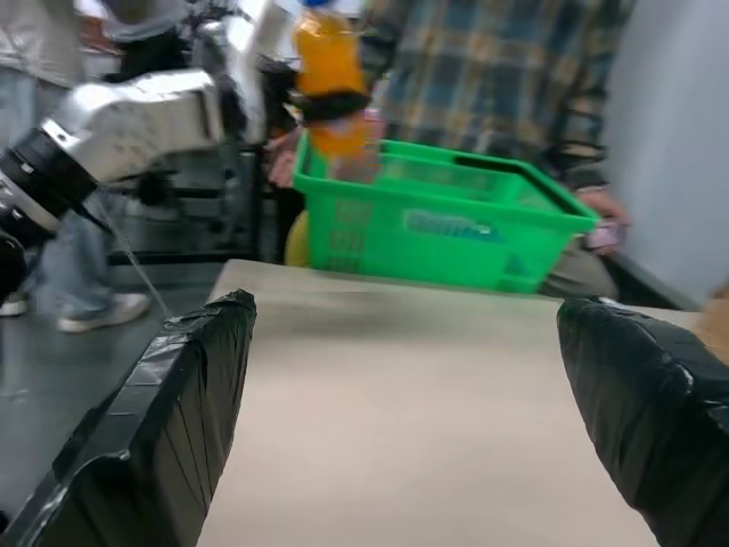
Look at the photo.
camera to the plaid shirt near (491, 67) distance pls
Answer in centimetres. A rough figure will do. Answer: The depth of the plaid shirt near (491, 67) is 86 cm.
Please determine how far apart the point at (442, 98) and the point at (516, 66) are. Answer in centimetres. A rough figure will do. Answer: The straight-line distance between the point at (442, 98) and the point at (516, 66) is 16 cm.
